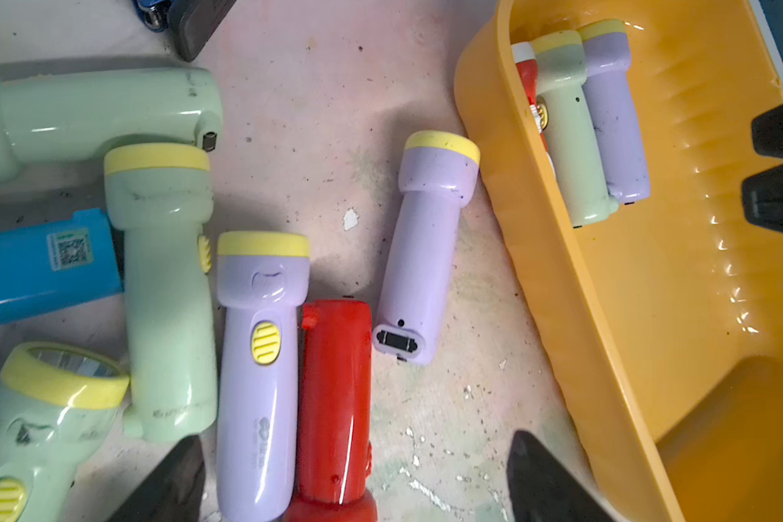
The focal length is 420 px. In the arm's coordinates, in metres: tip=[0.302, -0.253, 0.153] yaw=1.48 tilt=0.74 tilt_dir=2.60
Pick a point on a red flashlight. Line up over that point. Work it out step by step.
Red flashlight: at (329, 518)
Where the gripper would land: (272, 362)
Offset right in the picture: about 0.028 m
Offset up in the picture: about -0.066 m
Picture right, in the arm's axes = (cos(yaw), sin(yaw)) = (cos(1.48), sin(1.48)) = (0.091, 0.996)
Picture up, in the arm's axes = (-sin(yaw), cos(yaw)) = (-0.996, 0.091)
Move = offset right * picture right + offset up * picture up = 0.028 * (0.091, 0.996) + (-0.066) * (-0.996, 0.091) = (0.068, 0.022) m
Target = tip + move = (0.302, -0.253) + (0.068, 0.022) = (0.370, -0.231) m
Length of the move = sqrt(0.068^2 + 0.022^2) = 0.071 m
Lined up before the move (within 0.02 m)? 0.071 >= 0.02, so no
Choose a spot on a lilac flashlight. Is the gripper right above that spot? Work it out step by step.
Lilac flashlight: at (437, 174)
Where the gripper would land: (272, 362)
Offset right in the picture: about 0.087 m
Offset up in the picture: about 0.087 m
Picture right, in the arm's axes = (cos(yaw), sin(yaw)) = (cos(1.48), sin(1.48)) = (0.091, 0.996)
Picture up, in the arm's axes = (-sin(yaw), cos(yaw)) = (-0.996, 0.091)
Move = offset right * picture right + offset up * picture up = 0.087 * (0.091, 0.996) + 0.087 * (-0.996, 0.091) = (-0.079, 0.095) m
Target = tip + move = (0.302, -0.253) + (-0.079, 0.095) = (0.223, -0.158) m
Length of the move = sqrt((-0.079)^2 + 0.095^2) = 0.124 m
Lined up (within 0.02 m)? 0.124 >= 0.02, so no
